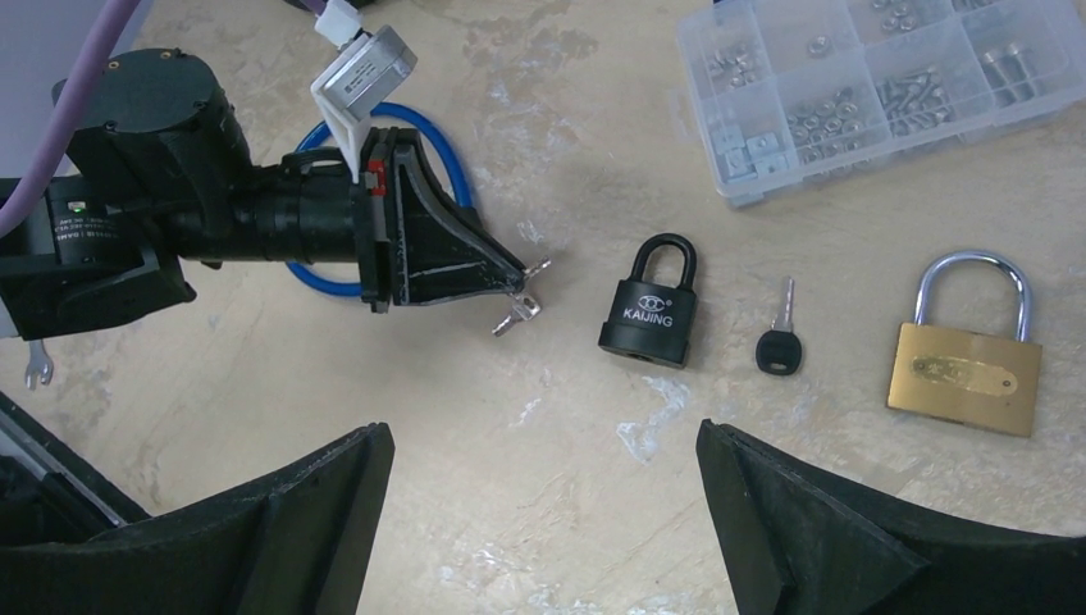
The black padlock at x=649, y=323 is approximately 5 centimeters in width.
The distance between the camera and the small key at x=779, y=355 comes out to 35 centimeters.
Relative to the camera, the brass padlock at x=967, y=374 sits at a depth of 30 centimeters.
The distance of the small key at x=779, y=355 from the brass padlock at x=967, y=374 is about 10 centimeters.
